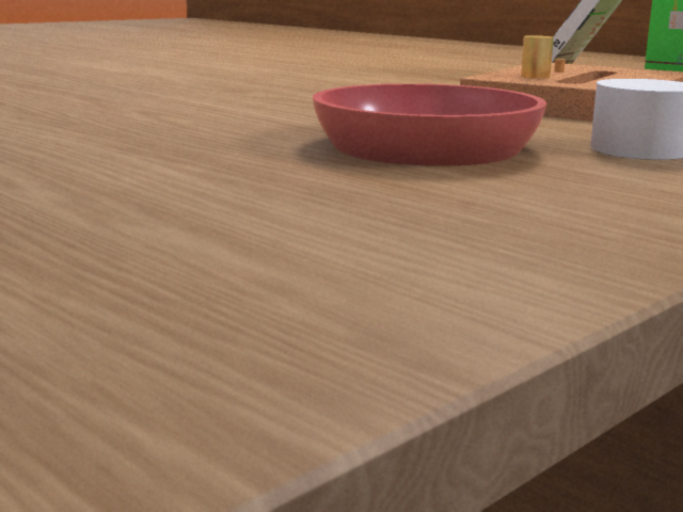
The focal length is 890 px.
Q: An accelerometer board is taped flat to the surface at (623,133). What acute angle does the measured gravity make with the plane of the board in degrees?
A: 0
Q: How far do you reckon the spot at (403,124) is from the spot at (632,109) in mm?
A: 108
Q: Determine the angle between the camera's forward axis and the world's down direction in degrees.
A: 72
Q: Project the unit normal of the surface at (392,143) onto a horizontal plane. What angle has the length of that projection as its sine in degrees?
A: 62
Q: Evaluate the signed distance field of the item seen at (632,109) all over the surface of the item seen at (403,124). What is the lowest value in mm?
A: 24
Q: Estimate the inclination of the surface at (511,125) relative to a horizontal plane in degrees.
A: 75
